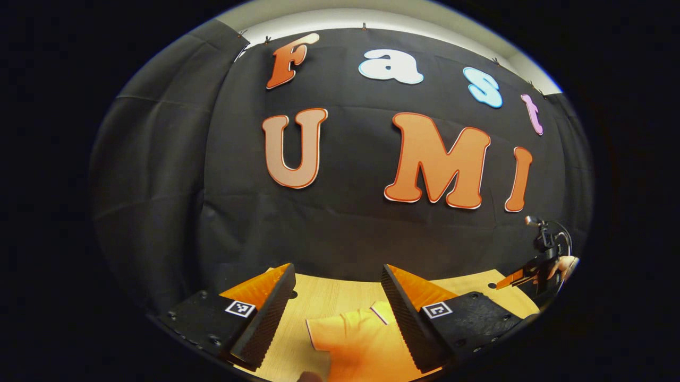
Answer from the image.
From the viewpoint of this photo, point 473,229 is nineteen inches away.
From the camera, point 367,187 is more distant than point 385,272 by sixteen inches.
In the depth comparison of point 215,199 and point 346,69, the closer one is point 346,69.
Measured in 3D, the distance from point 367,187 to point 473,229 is eighteen inches.
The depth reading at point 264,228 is twenty-six inches.
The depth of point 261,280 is four inches.
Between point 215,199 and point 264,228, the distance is ten inches.
